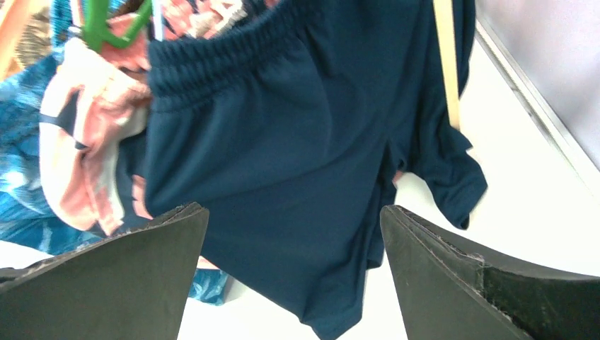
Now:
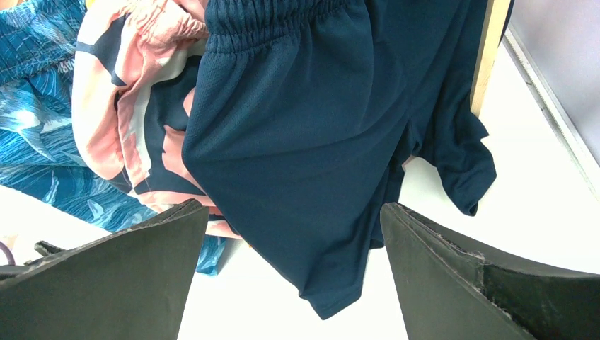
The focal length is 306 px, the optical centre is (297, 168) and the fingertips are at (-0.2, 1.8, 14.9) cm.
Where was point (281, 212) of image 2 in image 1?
[260, 244]
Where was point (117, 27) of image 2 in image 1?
[75, 99]
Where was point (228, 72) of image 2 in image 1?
[174, 128]
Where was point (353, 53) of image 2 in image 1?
[300, 93]
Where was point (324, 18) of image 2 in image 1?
[265, 66]
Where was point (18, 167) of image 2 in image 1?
[11, 223]
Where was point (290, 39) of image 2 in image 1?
[232, 90]
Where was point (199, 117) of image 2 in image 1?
[154, 170]
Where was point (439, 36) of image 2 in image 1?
[398, 61]
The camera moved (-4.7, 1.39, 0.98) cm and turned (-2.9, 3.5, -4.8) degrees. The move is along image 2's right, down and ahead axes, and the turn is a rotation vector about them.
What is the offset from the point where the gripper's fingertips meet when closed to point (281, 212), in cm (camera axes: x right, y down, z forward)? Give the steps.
Match in image 1: (260, 244)
Lens distortion: small
With the camera's turn undone = (260, 244) rotated by (2.9, -3.5, 4.8) degrees = (236, 224)
Parallax in x = 236 - 281 = -45 px
Pixels from centre = 236 - 297 = -61 px
Depth = (focal length · move right - pixels from centre · move ahead) / parallax = (306 · (-4.7) - (-61) · 0.98) / (-45) = (-1438.2 - (-59.78)) / (-45) = -1378.42 / (-45) = 30.6 cm
Right of the camera = (x - centre x) · depth / focal length = (281 - 297) · 30.6 / 306 = -1.6 cm
Down from the camera = (y - centre y) · depth / focal length = (212 - 168) · 30.6 / 306 = 4.4 cm
Offset = (right, down, depth) - fingertips = (-1.6, 4.4, 30.6) - (-0.2, 1.8, 14.9) = (-1.4, 2.6, 15.7) cm
Between the fingers? no
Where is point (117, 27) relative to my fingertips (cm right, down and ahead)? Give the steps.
Match in image 1: (75, 99)
Lens distortion: small
With the camera's turn undone = (75, 99) rotated by (2.9, -3.5, 4.8) degrees = (49, 58)
Parallax in x = 49 - 117 = -68 px
Pixels from centre = 49 - 297 = -248 px
Depth = (focal length · move right - pixels from centre · move ahead) / parallax = (306 · (-4.7) - (-248) · 0.98) / (-68) = (-1438.2 - (-243.04)) / (-68) = -1195.16 / (-68) = 17.6 cm
Right of the camera ≈ -10.5 cm
Down from the camera ≈ -8.2 cm
Offset = (right, down, depth) - fingertips = (-10.5, -8.2, 17.6) - (-0.2, 1.8, 14.9) = (-10.3, -10.0, 2.7) cm
Between the fingers? no
